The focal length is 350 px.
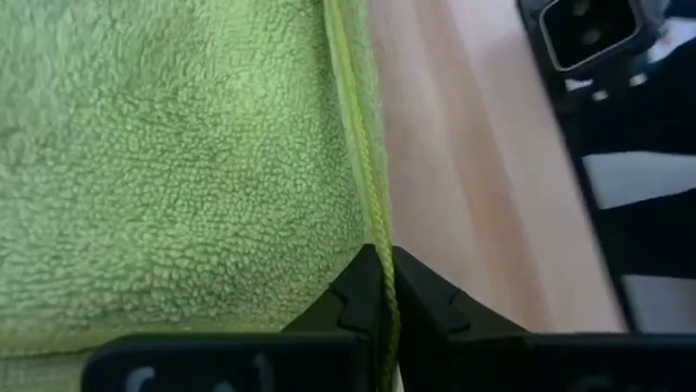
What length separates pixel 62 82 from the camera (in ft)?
0.309

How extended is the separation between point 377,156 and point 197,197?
0.210 feet

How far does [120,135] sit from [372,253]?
78mm

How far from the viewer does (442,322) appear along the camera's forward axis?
0.061 meters

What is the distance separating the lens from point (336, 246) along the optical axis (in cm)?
11.9

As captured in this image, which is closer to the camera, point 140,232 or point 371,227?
point 140,232

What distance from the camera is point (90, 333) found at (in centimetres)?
8.4

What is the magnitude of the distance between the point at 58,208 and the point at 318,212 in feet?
0.229

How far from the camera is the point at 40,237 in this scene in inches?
3.33

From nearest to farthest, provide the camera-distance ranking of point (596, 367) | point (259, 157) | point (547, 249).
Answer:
point (596, 367), point (259, 157), point (547, 249)

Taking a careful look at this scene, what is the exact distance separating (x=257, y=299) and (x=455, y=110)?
0.409 ft

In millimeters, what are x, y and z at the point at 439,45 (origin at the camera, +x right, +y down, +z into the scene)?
(44, -77, 175)

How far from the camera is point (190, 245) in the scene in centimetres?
9.7

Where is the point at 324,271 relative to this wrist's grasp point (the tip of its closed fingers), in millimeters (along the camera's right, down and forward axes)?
(-19, 4, 6)

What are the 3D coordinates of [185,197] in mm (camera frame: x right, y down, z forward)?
(-48, -1, 101)

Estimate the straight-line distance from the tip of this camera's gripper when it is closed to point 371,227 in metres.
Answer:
0.014

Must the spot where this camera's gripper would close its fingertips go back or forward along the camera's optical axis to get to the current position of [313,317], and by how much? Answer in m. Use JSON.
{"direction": "back", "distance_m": 0.047}

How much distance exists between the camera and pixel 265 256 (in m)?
0.106

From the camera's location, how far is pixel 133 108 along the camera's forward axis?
101 millimetres

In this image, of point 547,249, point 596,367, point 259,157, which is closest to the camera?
point 596,367

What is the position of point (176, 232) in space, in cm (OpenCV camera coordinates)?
(-4.8, 0.9, 9.7)

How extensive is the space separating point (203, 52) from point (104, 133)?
0.133 ft

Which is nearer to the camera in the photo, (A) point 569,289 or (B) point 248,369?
(B) point 248,369

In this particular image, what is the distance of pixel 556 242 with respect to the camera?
0.186m

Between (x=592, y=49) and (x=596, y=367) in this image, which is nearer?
(x=596, y=367)

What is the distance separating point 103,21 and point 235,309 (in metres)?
0.092

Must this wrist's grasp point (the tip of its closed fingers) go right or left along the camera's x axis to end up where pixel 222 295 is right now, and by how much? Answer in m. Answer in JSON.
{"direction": "left", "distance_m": 0.046}
